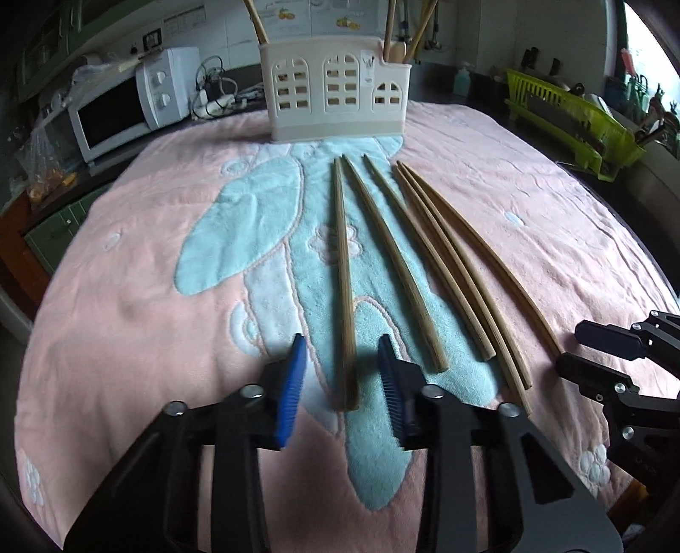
Q: I want the one farther from the camera, the white utensil holder at column 338, row 92 or the pink towel at column 126, row 297.
A: white utensil holder
Q: Checking: how far is the surface at column 197, row 95 from my camera right now, in m?
A: 0.549
Q: What distance is there between the pink towel at column 126, row 297 and the white utensil holder at column 338, row 92, in m?
A: 0.316
Q: How far would I have to move to get from the surface at column 361, row 56 to the surface at column 197, row 95 in a straight line, in m?
A: 0.610
Q: Which is farther away in this picture, the surface at column 294, row 66 or the surface at column 237, row 67?
A: surface at column 237, row 67
Q: Compared with the surface at column 285, row 196, is the surface at column 365, row 132 farther from the camera? True or false?
A: True
